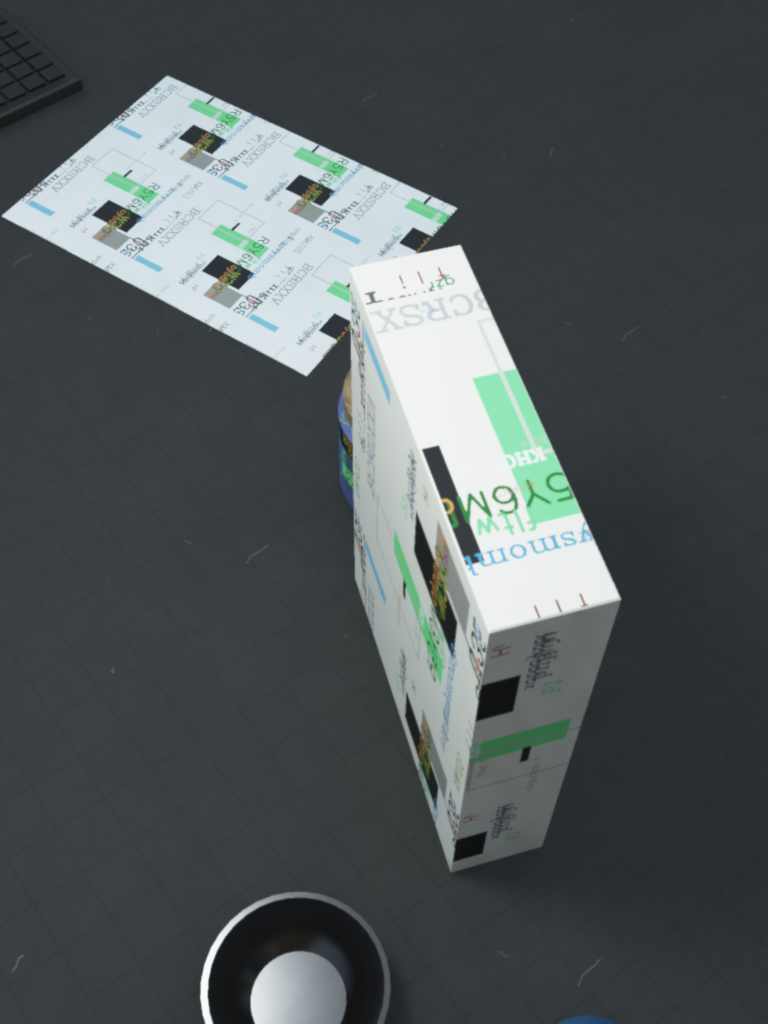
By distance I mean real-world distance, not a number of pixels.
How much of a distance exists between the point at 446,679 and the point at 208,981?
21.3cm

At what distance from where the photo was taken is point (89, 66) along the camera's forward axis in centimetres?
113.6

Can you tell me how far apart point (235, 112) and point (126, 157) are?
10.4 cm

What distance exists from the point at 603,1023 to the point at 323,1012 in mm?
161

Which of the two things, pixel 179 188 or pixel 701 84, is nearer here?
pixel 179 188

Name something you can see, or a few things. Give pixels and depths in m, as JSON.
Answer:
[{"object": "box", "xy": [469, 556], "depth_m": 0.521}]

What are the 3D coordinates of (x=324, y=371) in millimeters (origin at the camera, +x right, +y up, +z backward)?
(-43, 103, -945)

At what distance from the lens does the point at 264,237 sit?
102.0 cm

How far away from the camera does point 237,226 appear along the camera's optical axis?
3.369ft

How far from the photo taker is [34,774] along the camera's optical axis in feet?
2.523

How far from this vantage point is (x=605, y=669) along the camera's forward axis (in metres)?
0.811

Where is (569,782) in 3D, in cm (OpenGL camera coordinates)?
(11.0, -16.1, -76.9)

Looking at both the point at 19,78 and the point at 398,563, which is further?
the point at 19,78

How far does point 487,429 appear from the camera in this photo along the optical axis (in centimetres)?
55.7

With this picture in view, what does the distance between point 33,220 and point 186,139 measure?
0.149 metres

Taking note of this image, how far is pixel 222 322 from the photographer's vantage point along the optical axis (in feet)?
3.182

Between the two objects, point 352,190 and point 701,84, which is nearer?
point 352,190

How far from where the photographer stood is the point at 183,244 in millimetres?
1015
